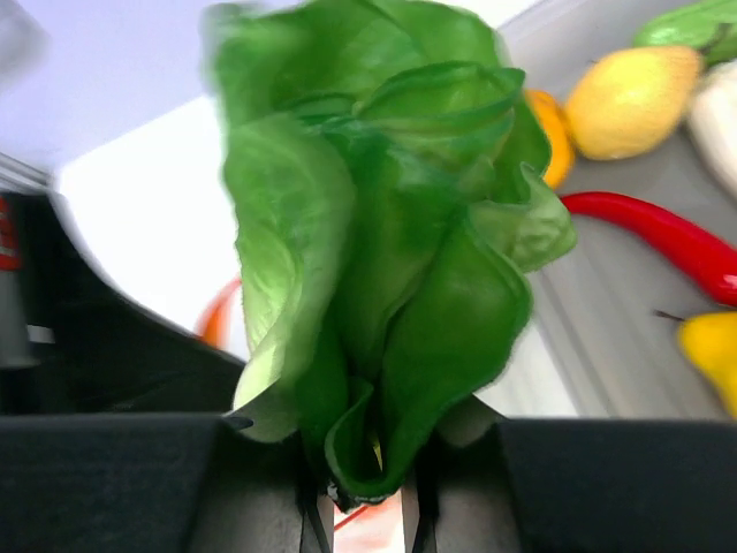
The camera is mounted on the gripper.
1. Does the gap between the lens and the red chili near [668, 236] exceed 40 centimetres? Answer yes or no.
no
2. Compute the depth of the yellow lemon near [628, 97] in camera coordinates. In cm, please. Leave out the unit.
30
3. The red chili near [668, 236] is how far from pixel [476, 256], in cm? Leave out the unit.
29
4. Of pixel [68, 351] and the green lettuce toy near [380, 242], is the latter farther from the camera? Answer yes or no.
no
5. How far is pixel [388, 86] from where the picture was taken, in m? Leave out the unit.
0.10
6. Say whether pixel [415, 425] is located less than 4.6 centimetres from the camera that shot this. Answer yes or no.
no
